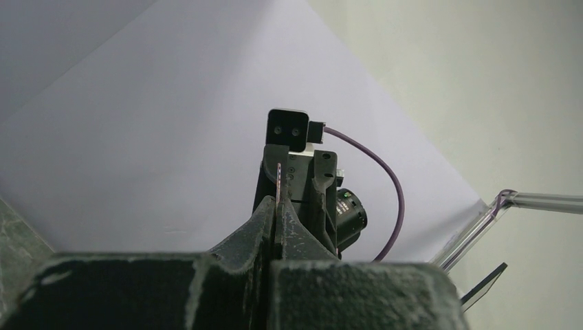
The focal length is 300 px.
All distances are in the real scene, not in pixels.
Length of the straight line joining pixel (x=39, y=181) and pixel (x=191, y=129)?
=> 37.9 centimeters
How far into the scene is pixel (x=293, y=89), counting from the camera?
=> 78.7 centimeters
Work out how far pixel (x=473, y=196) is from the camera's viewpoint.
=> 83.9 centimeters
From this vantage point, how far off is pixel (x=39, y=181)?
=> 70.6 centimeters
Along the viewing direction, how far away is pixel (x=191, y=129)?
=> 75.1 centimeters
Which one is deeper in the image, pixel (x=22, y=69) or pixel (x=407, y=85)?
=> Pixel (x=407, y=85)
